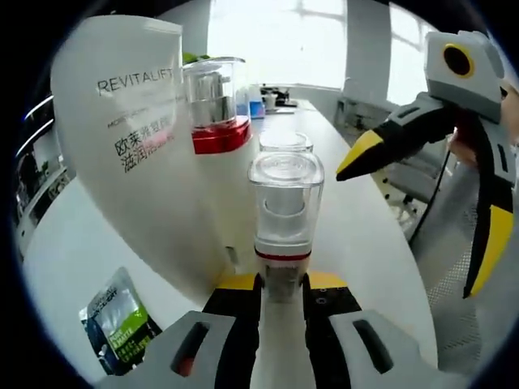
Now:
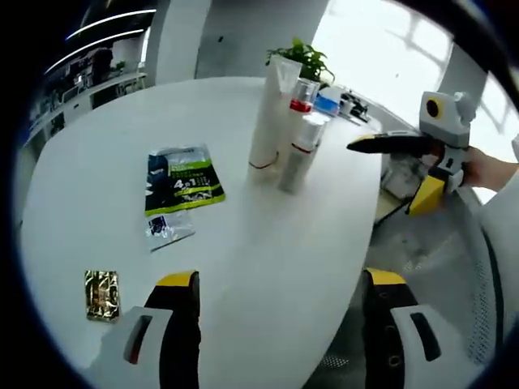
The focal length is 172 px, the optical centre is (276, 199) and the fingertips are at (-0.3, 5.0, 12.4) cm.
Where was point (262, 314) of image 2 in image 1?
out of view
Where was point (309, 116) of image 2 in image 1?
[256, 150]
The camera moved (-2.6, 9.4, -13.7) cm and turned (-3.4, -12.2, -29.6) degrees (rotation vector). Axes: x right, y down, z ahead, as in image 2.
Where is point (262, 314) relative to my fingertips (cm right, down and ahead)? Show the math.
Same point in image 1: out of view, so can't triangulate
Depth ≈ 14.5 cm
Right of the camera ≈ -1.4 cm
Down from the camera ≈ 11.5 cm
Offset = (right, down, depth) - fingertips = (-1.4, 11.5, 14.5) - (-0.3, 5.0, 12.4) = (-1.1, 6.5, 2.1) cm
Would the fingertips close on that exact spot? no
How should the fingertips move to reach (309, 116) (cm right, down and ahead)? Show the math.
Same point in image 1: (256, 150)
Lens distortion: too large to triangulate
Depth ≈ 21.2 cm
Right of the camera ≈ 4.5 cm
Down from the camera ≈ -11.4 cm
Offset = (right, down, depth) - fingertips = (4.5, -11.4, 21.2) - (-0.3, 5.0, 12.4) = (4.8, -16.4, 8.8) cm
Would the fingertips close on that exact spot? no
